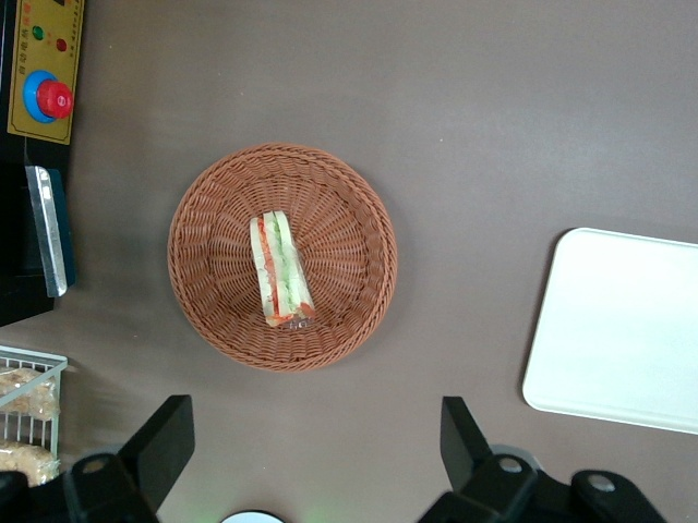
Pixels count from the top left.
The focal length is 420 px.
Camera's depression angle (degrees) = 80°
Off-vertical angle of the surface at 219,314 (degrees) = 38°
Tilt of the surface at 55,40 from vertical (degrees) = 2°
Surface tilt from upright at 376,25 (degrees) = 90°
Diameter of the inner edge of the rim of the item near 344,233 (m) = 0.275 m
